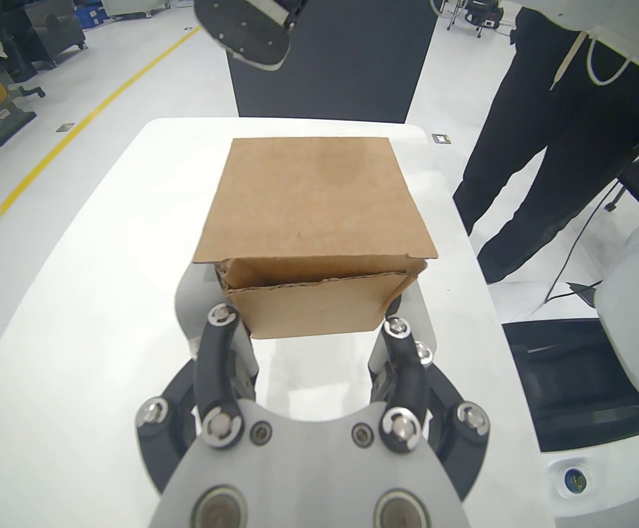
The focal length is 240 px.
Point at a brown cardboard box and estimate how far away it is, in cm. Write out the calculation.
Pixel: (313, 235)
Opposite edges: (200, 239), (428, 234)
Size in pixels = sqrt((428 - 200)^2 + (239 - 234)^2) = 228 px
Real size ≈ 8.2 cm
Distance from the camera = focal length * real size / size in pixels = 240 * 8.2 / 228 = 8.6 cm
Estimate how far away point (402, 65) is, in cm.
84.8
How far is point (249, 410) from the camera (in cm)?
6.3
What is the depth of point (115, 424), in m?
0.21
